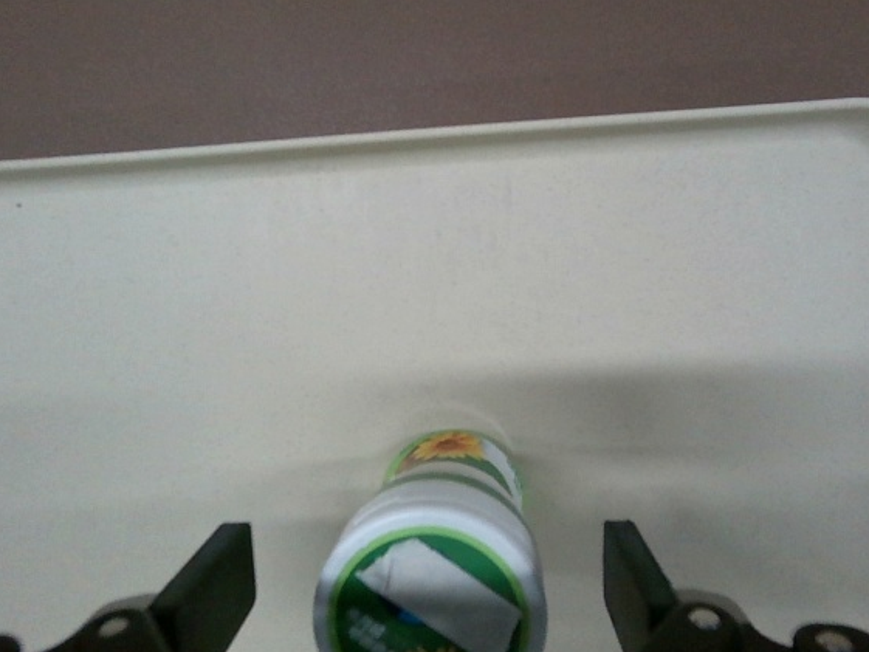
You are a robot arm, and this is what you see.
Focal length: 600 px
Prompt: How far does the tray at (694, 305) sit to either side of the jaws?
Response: 8.9 cm to the right

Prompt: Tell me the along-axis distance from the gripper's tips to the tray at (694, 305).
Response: 6.4 cm

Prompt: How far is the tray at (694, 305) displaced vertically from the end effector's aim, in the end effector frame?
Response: 5.1 cm up

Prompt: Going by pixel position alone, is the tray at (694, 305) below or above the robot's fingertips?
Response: above

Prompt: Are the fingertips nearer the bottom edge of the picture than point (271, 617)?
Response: no

